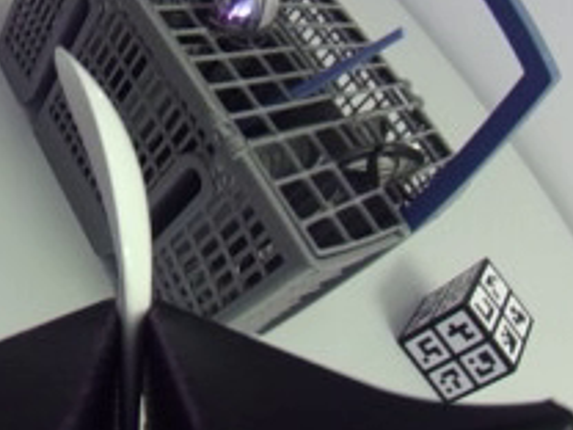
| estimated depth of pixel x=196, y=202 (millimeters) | 251 |
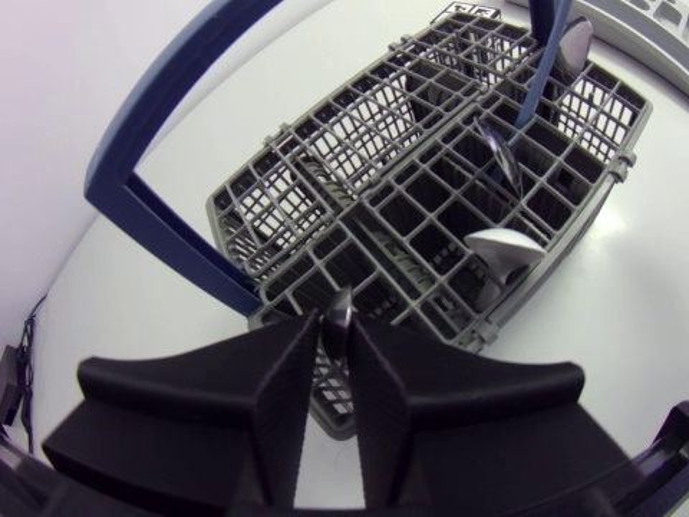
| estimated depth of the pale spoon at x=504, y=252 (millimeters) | 99 |
